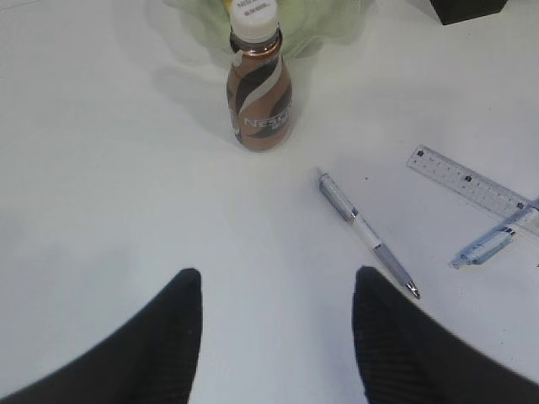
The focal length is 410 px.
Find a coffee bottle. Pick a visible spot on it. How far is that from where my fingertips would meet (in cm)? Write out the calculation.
Where the fingertips would meet: pixel (278, 297), depth ≈ 12.0 cm
Coffee bottle: pixel (258, 80), depth ≈ 31.4 cm
Forward = object depth − fingertip depth = 31.4 − 12.0 = 19.4 cm
Right of the fingertips ≈ -1.2 cm
Down from the fingertips ≈ -11.4 cm
Total distance = √(forward² + right² + down²) = √(19.4² + (-1.2)² + (-11.4)²) = 22.5 cm
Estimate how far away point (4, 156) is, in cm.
41.5
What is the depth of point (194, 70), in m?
0.450
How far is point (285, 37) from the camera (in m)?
0.460
